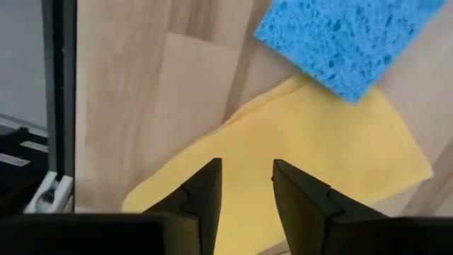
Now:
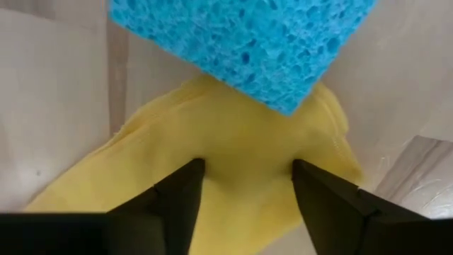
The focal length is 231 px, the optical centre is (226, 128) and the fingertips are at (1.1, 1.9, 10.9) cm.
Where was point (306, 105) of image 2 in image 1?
[366, 100]
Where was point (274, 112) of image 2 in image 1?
[344, 103]
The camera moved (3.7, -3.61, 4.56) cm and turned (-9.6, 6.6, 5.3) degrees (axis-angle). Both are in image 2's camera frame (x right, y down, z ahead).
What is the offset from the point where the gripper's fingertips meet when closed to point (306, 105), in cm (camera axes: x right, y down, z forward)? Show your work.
Match in image 1: (366, 100)
Lens distortion: small
With the camera's turn undone = (366, 100) rotated by (9.6, -6.6, -5.3) degrees = (332, 51)
Shift in y = 51 - 105 = -54 px
Pixels from centre = 51 - 128 = -77 px
Depth = (focal length * move down - pixels from centre * move ahead) / shift = (231 * (-3.61) - (-77) * 4.56) / (-54) = (-833.91 - (-351.12)) / (-54) = -482.79 / (-54) = 8.9 cm
Right of the camera = (x - centre x) * depth / focal length = (306 - 226) * 8.9 / 231 = 3.1 cm
Down from the camera = (y - centre y) * depth / focal length = (105 - 128) * 8.9 / 231 = -0.9 cm
From the fingertips = (right, down, depth) - fingertips = (3.1, -0.9, 8.9) - (1.1, 1.9, 10.9) = (2.0, -2.8, -2.0) cm
Between the fingers? no
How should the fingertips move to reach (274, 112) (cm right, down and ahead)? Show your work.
Match in image 1: (344, 103)
Lens distortion: small
With the camera's turn undone = (344, 103) rotated by (9.6, -6.6, -5.3) degrees = (311, 55)
Shift in y = 55 - 112 = -57 px
Pixels from centre = 55 - 128 = -73 px
Depth = (focal length * move down - pixels from centre * move ahead) / shift = (231 * (-3.61) - (-73) * 4.56) / (-57) = (-833.91 - (-332.88)) / (-57) = -501.03 / (-57) = 8.8 cm
Right of the camera = (x - centre x) * depth / focal length = (274 - 226) * 8.8 / 231 = 1.8 cm
Down from the camera = (y - centre y) * depth / focal length = (112 - 128) * 8.8 / 231 = -0.6 cm
From the fingertips = (right, down, depth) - fingertips = (1.8, -0.6, 8.8) - (1.1, 1.9, 10.9) = (0.7, -2.5, -2.1) cm
Between the fingers? no
